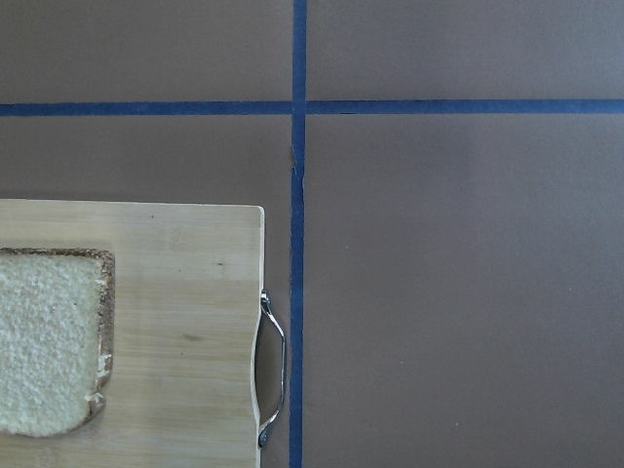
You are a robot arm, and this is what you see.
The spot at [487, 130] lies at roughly 33.9 cm from the camera.
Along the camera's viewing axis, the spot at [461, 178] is 34.0 cm out.
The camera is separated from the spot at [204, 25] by 34.7 cm.
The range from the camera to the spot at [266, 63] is 34.5 cm.
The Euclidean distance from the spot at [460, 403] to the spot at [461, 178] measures 17.1 cm.
